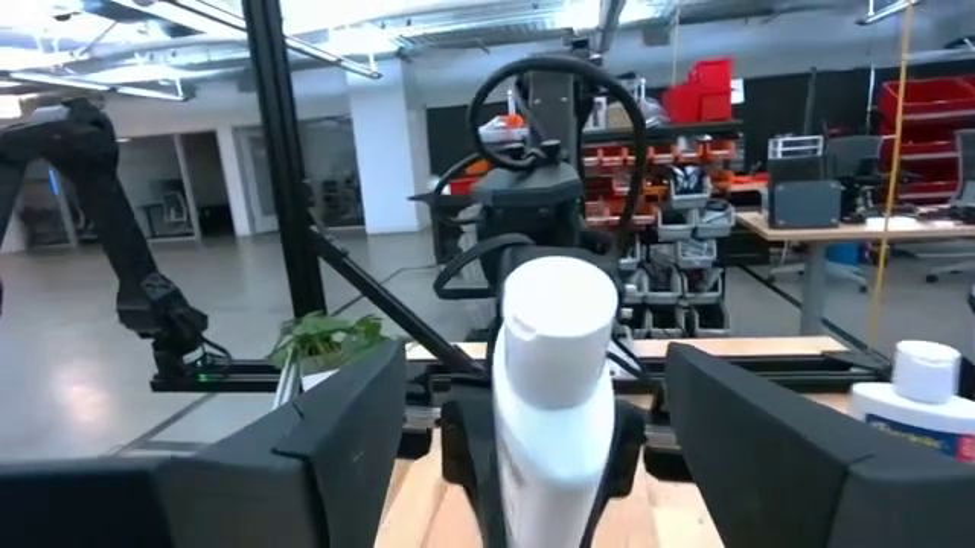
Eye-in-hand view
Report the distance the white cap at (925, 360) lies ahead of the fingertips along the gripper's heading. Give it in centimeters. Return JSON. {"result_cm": 15.5}
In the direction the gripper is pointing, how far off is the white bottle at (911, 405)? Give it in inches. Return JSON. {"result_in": 5.8}
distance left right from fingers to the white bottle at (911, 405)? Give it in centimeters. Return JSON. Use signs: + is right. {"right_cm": 23.8}
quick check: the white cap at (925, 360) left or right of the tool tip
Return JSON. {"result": "right"}
